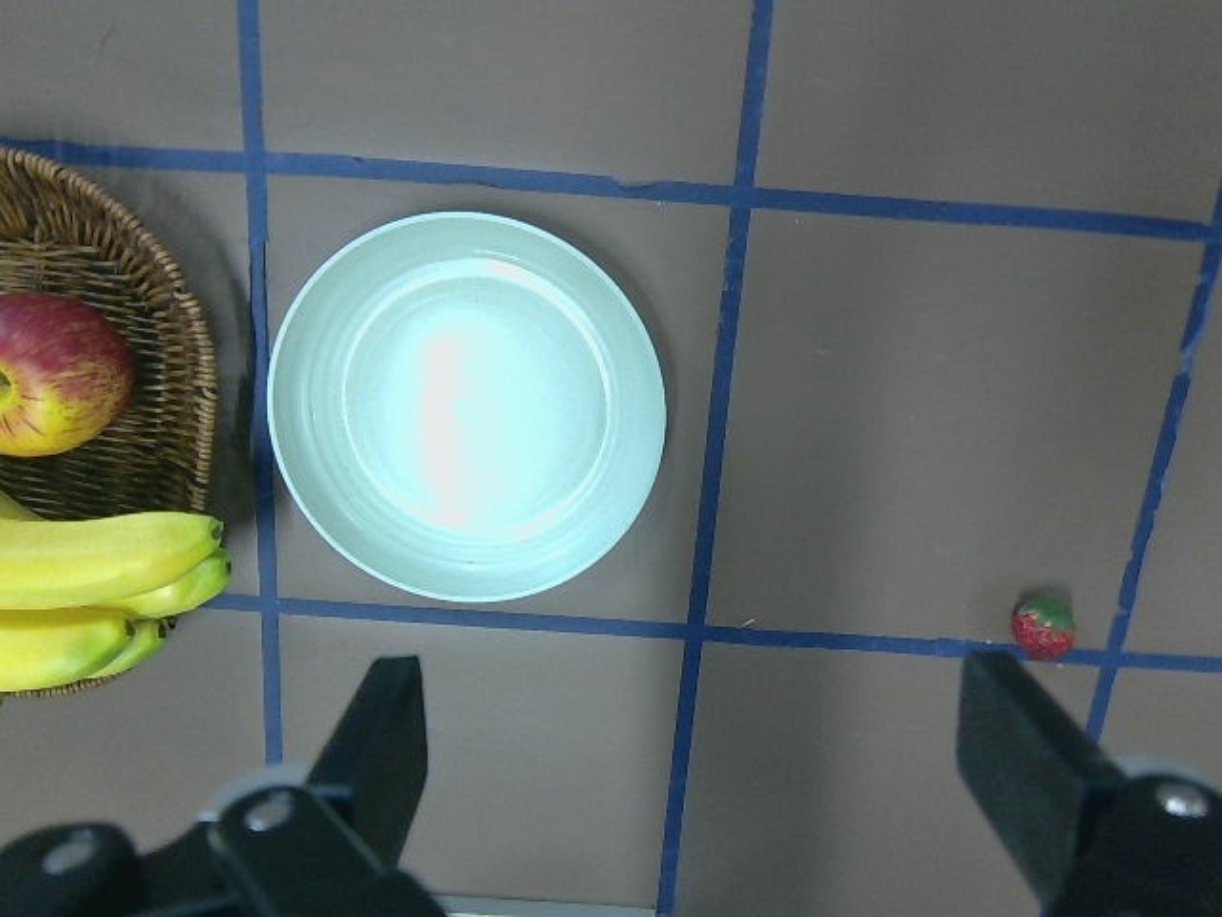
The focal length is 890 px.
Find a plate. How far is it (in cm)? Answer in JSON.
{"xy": [468, 405], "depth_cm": 45.9}
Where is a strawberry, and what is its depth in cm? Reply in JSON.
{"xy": [1041, 621], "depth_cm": 47.5}
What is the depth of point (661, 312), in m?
0.454
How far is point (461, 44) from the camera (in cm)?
42.0
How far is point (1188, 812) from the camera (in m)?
0.095
